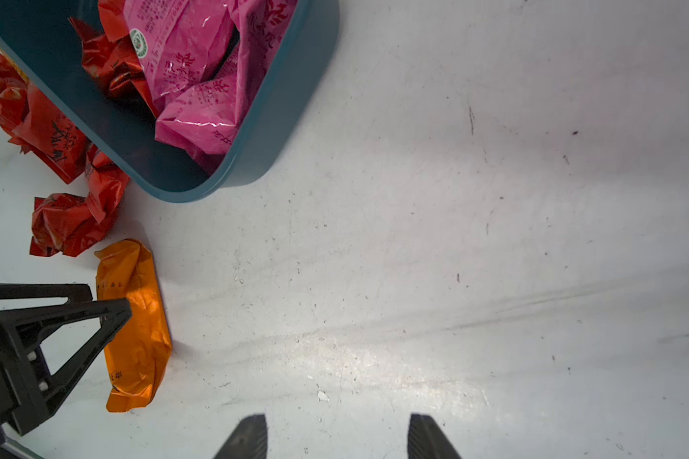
Distance between end-effector fingertips and the orange-yellow tea bag located at (x=138, y=351)?
[A] 25.0 cm [B] 38.8 cm
A
how far left or right do the fingers have to go to be in line with the red sachet located at (x=66, y=228)
[A] left by 22.1 cm [B] right by 22.1 cm
A
How far ahead of your fingertips is the red sachet located at (x=66, y=228), counting only the way the gripper faces?
[A] 51.5 cm [B] 17.7 cm [C] 87.7 cm [D] 30.2 cm
B
